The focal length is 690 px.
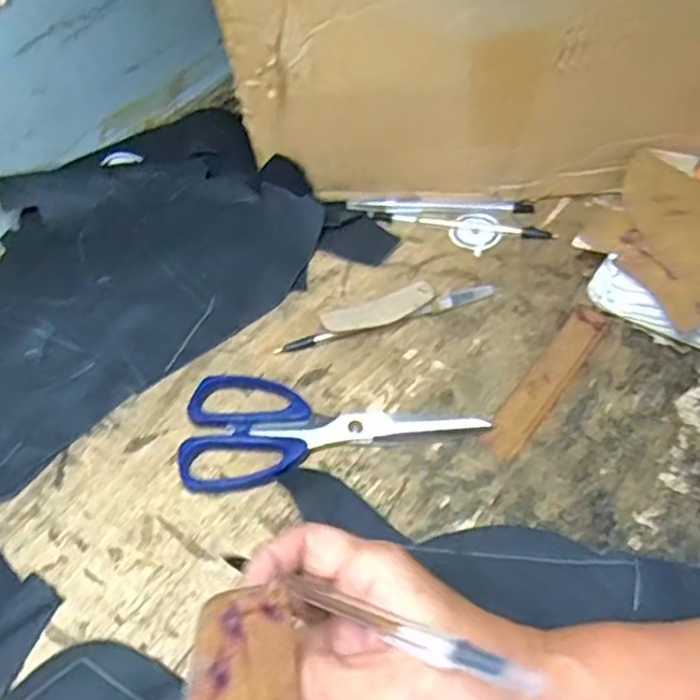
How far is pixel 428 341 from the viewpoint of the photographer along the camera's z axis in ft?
1.553

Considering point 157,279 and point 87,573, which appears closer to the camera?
point 87,573

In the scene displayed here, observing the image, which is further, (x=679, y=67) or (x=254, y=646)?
(x=679, y=67)

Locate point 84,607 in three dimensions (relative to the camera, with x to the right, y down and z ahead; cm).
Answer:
(-14.7, 14.2, 38.2)

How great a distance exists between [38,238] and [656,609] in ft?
1.680

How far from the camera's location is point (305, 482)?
394 mm

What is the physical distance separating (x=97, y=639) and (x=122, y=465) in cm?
10.7

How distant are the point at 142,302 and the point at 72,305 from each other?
51 millimetres

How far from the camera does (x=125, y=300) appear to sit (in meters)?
0.512

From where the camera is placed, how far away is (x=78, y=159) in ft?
2.015

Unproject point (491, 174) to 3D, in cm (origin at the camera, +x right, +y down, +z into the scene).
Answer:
(10.8, -13.5, 53.0)

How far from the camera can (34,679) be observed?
36.0cm

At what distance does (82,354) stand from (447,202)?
298 mm

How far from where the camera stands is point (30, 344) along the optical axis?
0.485 metres

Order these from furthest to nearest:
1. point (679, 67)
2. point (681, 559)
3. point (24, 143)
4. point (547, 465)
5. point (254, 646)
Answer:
point (24, 143) → point (679, 67) → point (547, 465) → point (681, 559) → point (254, 646)

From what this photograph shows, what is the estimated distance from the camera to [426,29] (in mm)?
428

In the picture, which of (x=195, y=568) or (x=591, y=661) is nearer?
(x=591, y=661)

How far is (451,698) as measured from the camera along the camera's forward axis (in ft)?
0.803

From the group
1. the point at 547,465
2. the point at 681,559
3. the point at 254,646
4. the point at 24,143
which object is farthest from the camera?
the point at 24,143

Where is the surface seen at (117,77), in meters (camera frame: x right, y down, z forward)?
(-0.210, -0.246, 0.624)

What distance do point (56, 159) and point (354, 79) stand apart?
29.3cm

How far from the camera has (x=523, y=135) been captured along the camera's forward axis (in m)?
0.496

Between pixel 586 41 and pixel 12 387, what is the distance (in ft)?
1.421
